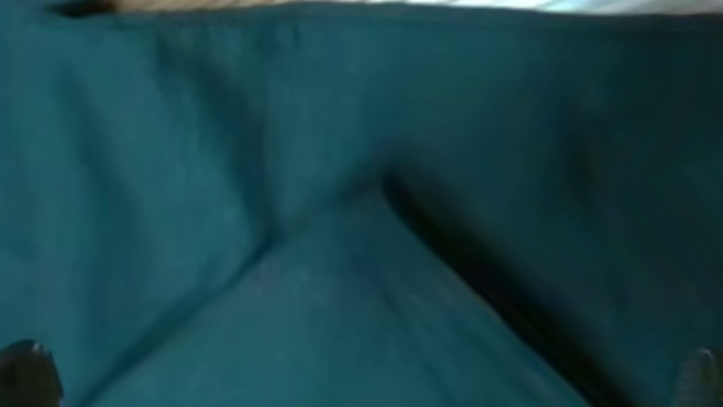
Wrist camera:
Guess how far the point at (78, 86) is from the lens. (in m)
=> 0.23 m
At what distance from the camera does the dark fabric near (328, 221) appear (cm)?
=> 21 cm
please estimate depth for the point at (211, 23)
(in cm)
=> 20 cm
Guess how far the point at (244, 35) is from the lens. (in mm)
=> 200 mm
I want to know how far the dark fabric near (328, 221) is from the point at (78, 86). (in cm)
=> 10 cm
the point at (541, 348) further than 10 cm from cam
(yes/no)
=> Yes
